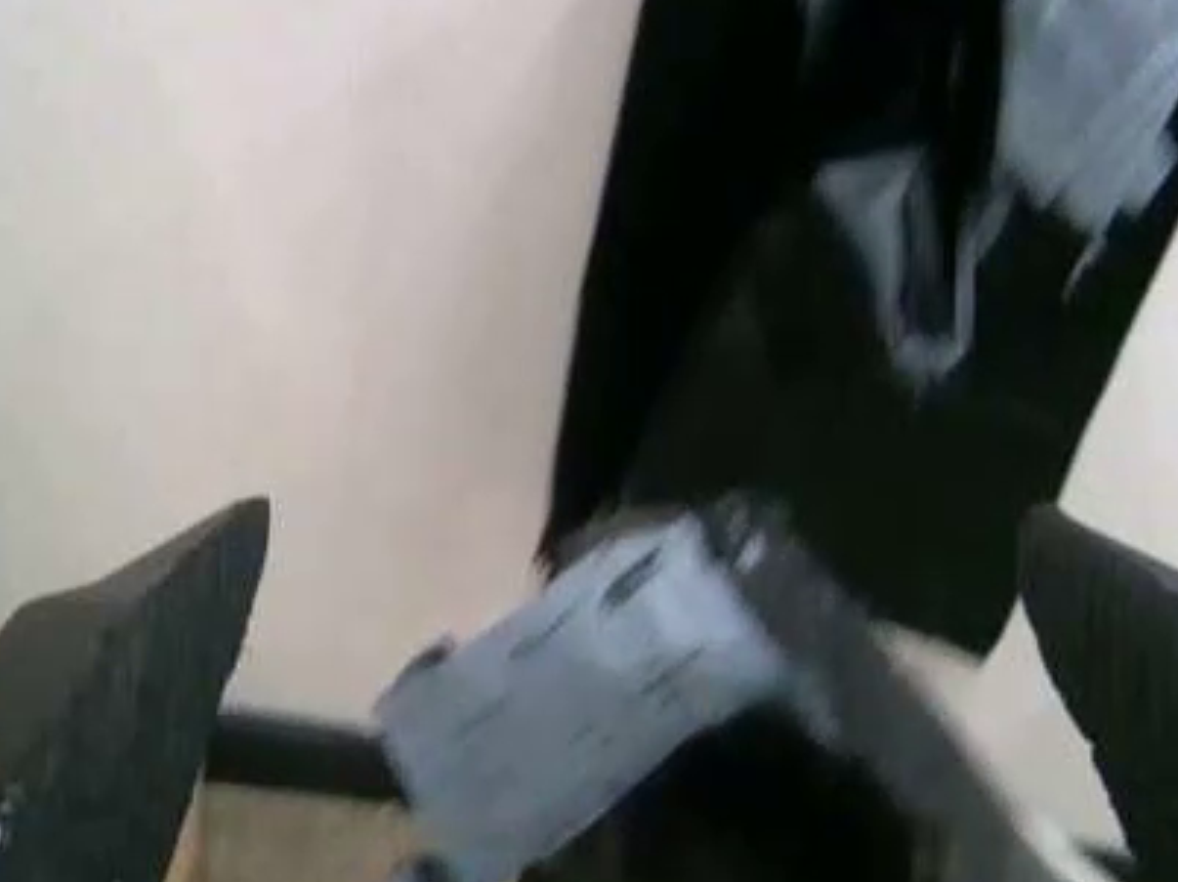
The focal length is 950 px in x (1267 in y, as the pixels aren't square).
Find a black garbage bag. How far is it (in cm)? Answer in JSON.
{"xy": [936, 74], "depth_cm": 38.0}
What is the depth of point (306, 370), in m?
0.557
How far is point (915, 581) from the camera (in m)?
0.566
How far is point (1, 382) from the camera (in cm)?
54.3
